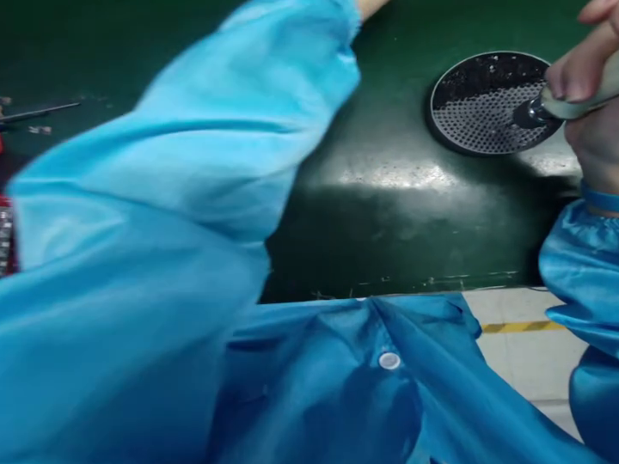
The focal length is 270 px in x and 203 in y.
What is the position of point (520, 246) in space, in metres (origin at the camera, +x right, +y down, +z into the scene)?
(0.198, 0.019, 0.235)

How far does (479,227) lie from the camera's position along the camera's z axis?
237mm

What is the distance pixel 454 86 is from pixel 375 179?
128mm

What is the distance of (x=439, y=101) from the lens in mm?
207

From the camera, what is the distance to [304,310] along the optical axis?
0.372 meters

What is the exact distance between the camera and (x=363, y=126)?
23.9 centimetres

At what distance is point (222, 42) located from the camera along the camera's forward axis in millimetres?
107

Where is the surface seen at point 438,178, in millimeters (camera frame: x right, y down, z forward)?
(122, -66, 234)

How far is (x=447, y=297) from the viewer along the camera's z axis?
432 millimetres

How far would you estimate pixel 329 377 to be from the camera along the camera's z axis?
0.832ft

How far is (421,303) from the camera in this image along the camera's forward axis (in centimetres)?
39.4

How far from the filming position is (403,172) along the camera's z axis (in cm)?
23.9

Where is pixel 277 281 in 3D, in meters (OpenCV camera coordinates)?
(-0.030, 0.063, 0.287)
